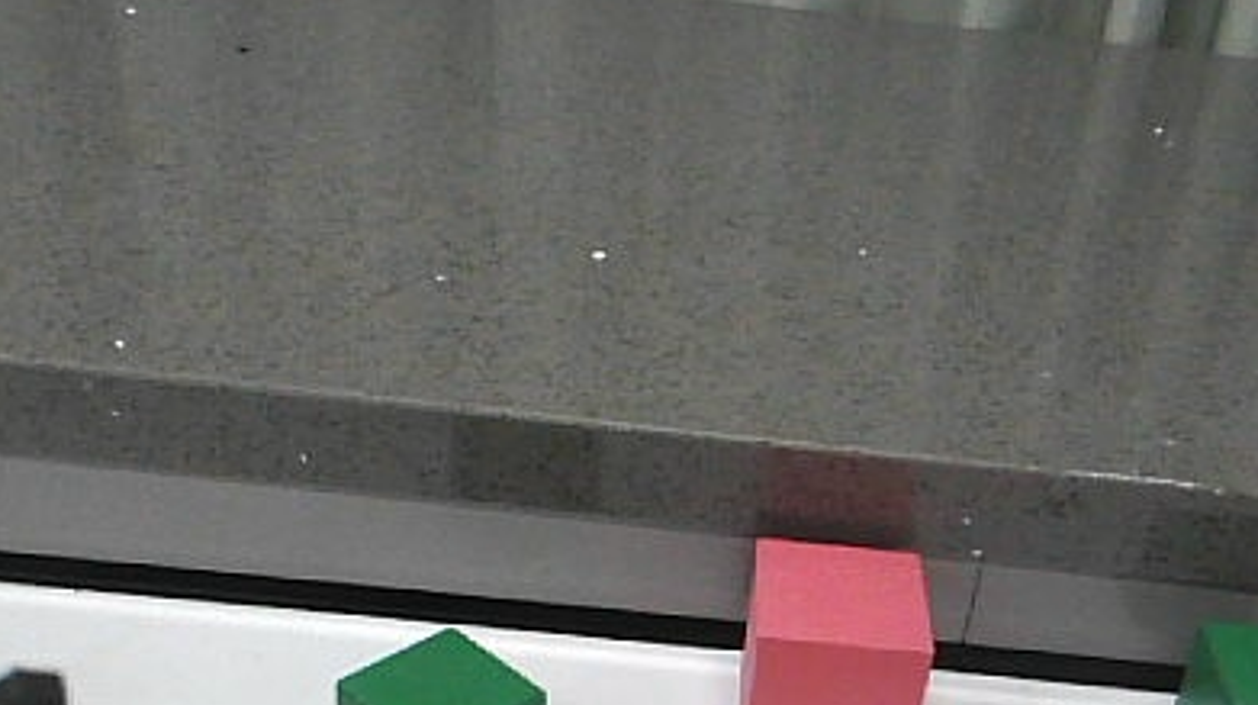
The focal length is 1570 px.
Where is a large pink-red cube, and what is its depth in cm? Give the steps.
Pixel: (838, 661)
Edges: (744, 653), (926, 672)
Size in pixels = √((926 − 744)² + (672 − 653)²) = 183 px
Physical size ≈ 6.0 cm
Depth = focal length × physical size / size in pixels = 1570 × 6.0 / 183 = 51.5 cm
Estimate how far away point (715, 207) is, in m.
0.76
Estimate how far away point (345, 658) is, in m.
0.58
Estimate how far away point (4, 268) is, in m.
0.62
